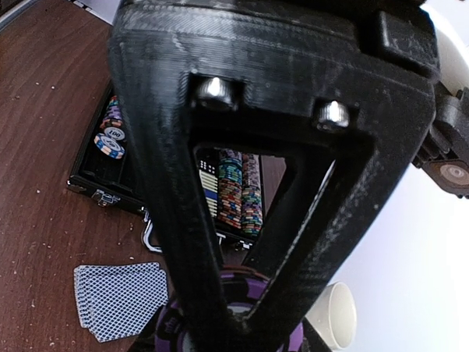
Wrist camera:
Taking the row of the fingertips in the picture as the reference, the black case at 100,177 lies above it.
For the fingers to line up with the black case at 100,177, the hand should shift 131 millimetres to the left.
